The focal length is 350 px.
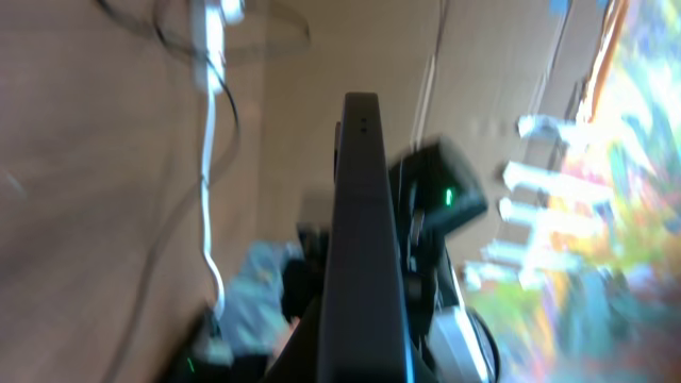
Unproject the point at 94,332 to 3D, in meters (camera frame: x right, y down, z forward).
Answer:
(-0.255, 0.145, 0.353)

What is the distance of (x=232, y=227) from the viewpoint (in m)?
0.803

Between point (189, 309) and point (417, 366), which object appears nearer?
point (417, 366)

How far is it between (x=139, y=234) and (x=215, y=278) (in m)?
0.329

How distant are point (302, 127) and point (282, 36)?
240 mm

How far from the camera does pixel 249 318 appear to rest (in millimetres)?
1192

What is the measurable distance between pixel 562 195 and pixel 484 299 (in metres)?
0.414

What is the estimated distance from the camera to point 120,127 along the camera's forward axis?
355 mm

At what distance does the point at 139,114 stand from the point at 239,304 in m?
0.926

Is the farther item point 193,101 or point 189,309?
point 189,309

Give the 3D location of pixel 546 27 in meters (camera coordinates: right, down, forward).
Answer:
(0.527, -0.424, 0.879)

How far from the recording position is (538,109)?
945mm

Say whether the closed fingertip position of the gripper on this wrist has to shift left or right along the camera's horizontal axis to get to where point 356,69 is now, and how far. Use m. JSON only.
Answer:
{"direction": "right", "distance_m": 0.042}

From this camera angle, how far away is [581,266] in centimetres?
110.2

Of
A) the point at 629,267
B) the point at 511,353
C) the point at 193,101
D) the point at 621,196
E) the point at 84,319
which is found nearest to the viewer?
the point at 84,319

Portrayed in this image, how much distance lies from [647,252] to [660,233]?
70mm

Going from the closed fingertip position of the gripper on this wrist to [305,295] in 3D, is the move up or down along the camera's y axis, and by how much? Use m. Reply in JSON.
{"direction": "down", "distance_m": 0.031}

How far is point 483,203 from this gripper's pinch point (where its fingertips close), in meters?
0.209

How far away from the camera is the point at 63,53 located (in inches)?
10.77

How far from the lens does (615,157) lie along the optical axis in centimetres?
98.5

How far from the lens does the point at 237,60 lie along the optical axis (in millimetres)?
696

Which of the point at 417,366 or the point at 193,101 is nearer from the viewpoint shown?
the point at 417,366

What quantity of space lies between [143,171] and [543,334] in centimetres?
133.1

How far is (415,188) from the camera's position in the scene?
0.854 feet

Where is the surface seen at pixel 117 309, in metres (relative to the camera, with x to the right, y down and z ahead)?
(-0.253, 0.132, 0.387)

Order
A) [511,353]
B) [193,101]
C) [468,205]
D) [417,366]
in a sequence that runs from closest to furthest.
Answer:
[417,366] < [468,205] < [193,101] < [511,353]

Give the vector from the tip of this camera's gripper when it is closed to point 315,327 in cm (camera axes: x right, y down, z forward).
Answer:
(-0.5, -0.3, -1.7)
